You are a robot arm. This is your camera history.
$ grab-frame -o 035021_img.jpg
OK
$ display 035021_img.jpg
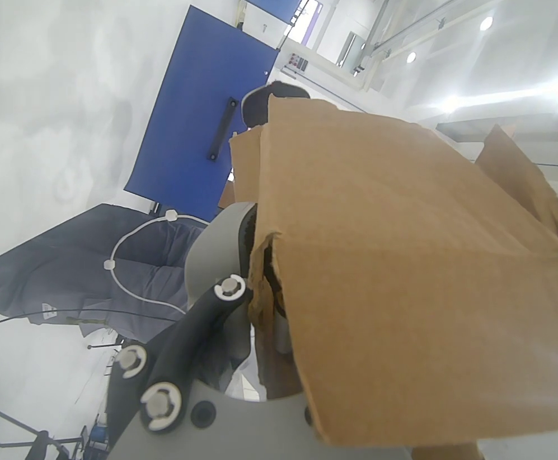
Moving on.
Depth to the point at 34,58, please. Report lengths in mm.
roughly 161 millimeters
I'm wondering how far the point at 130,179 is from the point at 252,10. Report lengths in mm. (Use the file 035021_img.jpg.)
roughly 6517 millimeters
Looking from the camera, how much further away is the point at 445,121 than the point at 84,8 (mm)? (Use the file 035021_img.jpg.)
roughly 5658 millimeters
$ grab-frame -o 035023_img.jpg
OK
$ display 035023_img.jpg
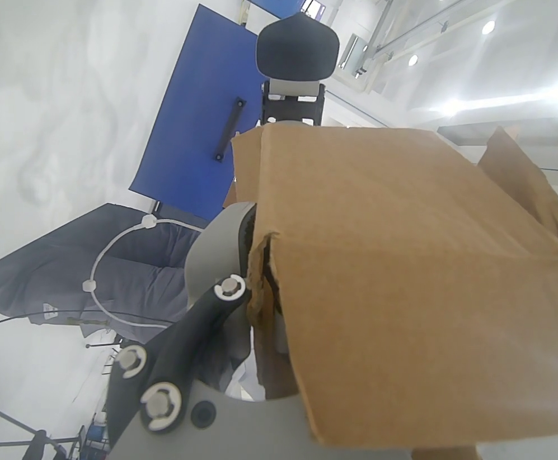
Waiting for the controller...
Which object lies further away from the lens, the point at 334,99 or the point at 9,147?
the point at 334,99
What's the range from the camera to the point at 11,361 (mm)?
roughly 1538 millimeters
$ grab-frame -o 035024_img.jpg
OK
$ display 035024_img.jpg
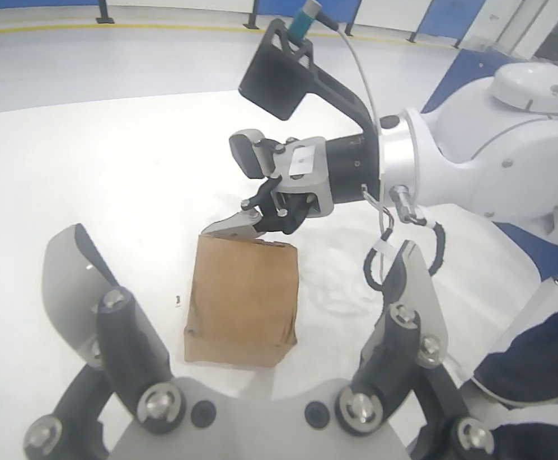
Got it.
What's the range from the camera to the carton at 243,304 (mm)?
roughly 193 millimeters
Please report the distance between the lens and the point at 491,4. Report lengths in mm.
roughly 4383 millimeters
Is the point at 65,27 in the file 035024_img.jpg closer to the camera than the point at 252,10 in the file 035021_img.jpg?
yep
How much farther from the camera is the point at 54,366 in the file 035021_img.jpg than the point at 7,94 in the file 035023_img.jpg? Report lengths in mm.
2096 millimeters
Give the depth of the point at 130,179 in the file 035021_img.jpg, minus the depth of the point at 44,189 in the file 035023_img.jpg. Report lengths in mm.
319 millimeters
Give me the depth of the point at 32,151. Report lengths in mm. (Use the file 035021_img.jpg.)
roughly 196 millimeters
